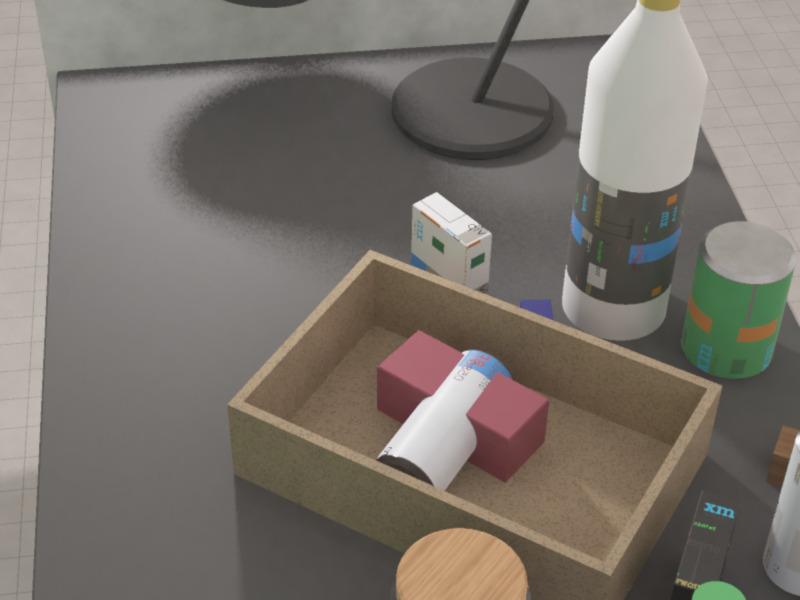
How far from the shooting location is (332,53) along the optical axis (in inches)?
61.31

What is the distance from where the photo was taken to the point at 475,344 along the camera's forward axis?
1199 millimetres

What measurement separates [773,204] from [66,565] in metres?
1.566

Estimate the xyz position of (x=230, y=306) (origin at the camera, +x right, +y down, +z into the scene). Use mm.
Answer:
(-143, 5, 1268)

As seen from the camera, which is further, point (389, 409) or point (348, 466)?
point (389, 409)

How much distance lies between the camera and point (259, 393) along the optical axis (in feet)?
3.615

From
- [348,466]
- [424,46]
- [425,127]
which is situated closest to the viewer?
[348,466]

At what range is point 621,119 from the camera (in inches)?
43.37

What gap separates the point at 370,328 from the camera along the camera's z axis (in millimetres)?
1246

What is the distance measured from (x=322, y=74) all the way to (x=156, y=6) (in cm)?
17.8

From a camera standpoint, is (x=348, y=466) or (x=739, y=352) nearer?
(x=348, y=466)

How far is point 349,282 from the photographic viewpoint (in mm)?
1179

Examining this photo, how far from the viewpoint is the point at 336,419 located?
3.835 ft

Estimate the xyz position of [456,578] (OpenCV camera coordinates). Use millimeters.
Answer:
(35, 172, 929)

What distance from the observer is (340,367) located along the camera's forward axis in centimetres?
121.1

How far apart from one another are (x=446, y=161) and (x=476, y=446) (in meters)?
0.387

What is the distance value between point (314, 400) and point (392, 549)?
157 mm
